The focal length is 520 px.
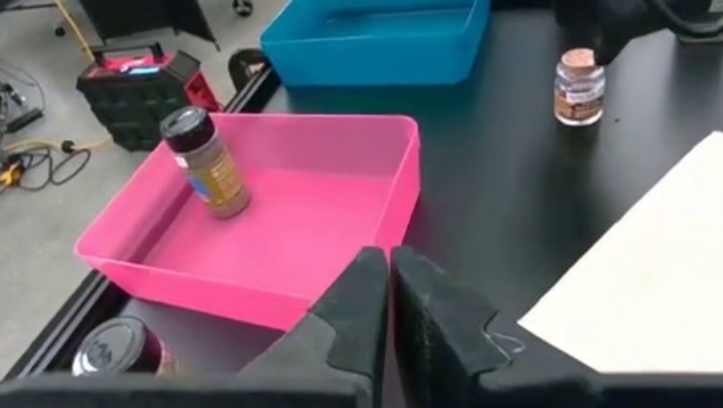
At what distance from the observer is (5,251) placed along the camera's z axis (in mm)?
1940

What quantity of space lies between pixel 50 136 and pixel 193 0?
1030 mm

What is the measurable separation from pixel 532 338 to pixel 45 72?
3753mm

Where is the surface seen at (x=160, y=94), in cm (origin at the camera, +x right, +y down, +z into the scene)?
(-77.0, -41.7, 191.9)

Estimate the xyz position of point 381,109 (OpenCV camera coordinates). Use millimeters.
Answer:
(21, -104, 561)

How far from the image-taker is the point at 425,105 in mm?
547

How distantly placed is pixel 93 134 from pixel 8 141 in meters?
0.596

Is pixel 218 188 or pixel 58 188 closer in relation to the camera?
pixel 218 188

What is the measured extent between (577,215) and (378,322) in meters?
0.366

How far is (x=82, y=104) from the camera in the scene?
8.880 feet

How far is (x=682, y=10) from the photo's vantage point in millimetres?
315

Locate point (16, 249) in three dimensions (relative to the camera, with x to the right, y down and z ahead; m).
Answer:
(-1.328, 0.175, 1.932)

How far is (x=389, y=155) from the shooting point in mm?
459

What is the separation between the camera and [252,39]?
9.043ft

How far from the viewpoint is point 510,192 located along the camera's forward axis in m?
0.435

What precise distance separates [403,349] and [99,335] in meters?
0.254

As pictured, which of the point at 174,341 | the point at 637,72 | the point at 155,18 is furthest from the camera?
the point at 155,18

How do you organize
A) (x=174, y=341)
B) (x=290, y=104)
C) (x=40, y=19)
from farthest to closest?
(x=40, y=19), (x=290, y=104), (x=174, y=341)

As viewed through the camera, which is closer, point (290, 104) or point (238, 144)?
point (238, 144)

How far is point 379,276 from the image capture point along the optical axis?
0.294 feet

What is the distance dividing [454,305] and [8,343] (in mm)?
1938

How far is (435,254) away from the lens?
0.408 meters
